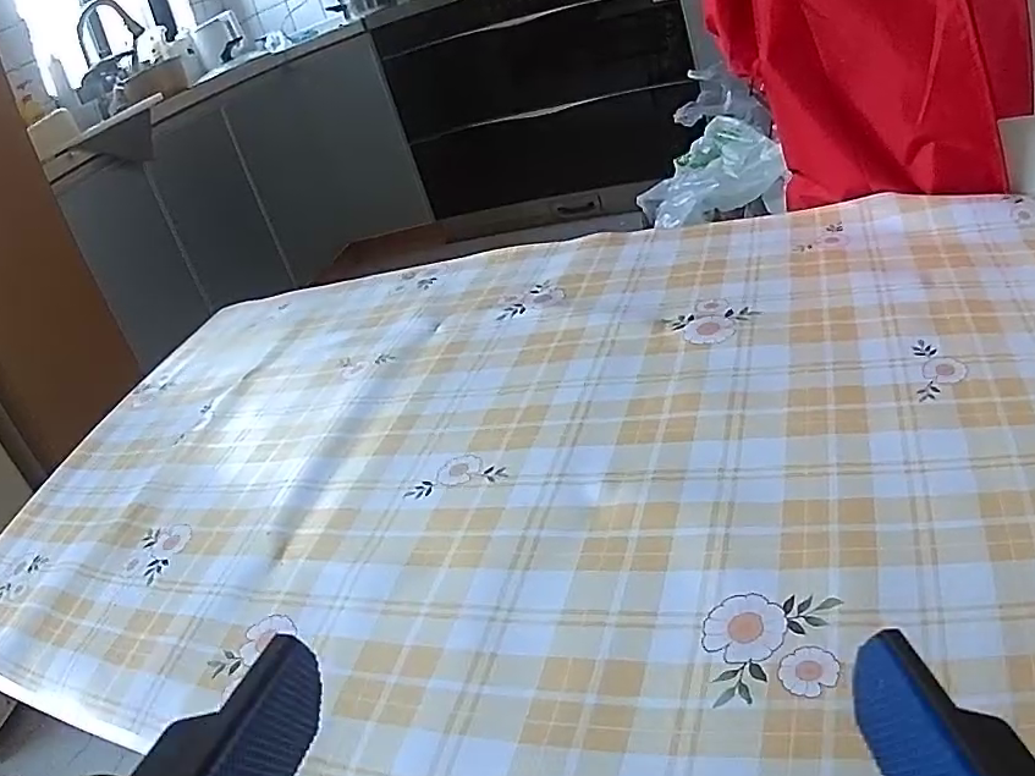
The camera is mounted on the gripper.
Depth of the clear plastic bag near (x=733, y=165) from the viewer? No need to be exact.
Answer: Approx. 1259 mm.
